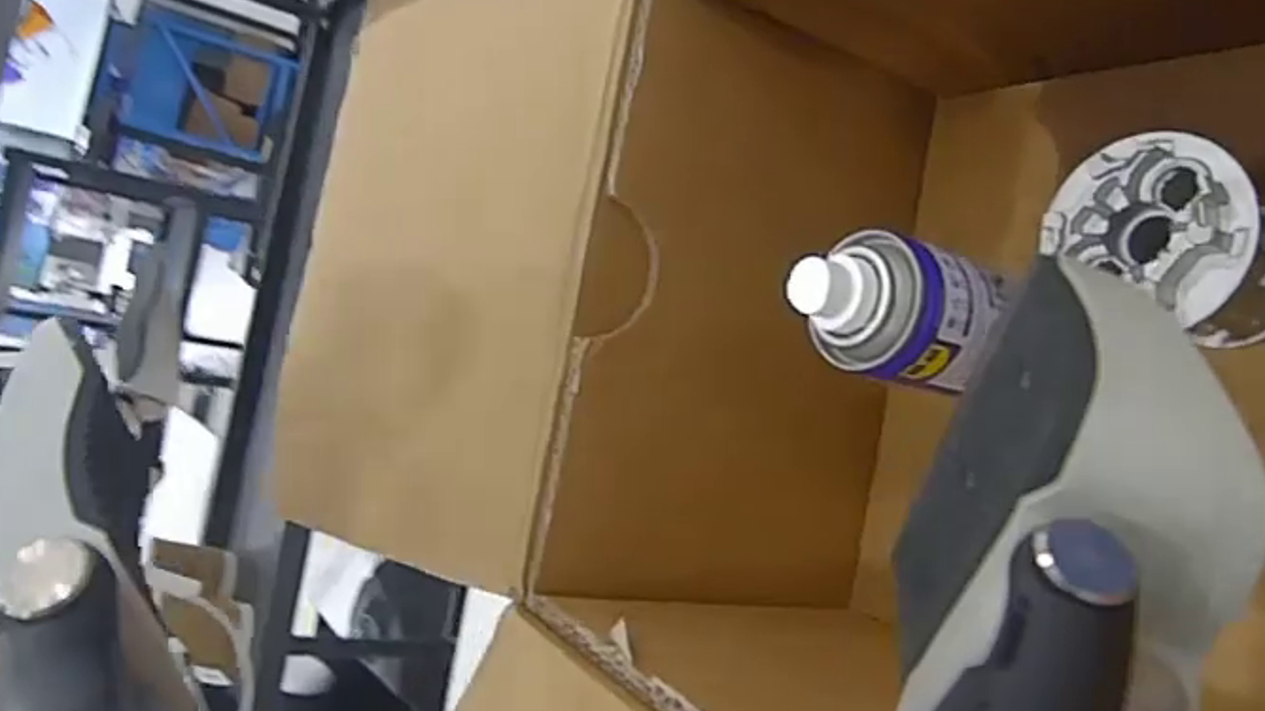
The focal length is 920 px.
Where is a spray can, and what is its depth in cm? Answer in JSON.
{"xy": [897, 309], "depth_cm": 25.6}
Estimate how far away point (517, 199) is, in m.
0.33
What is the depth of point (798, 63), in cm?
35.3
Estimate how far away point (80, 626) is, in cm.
7.5
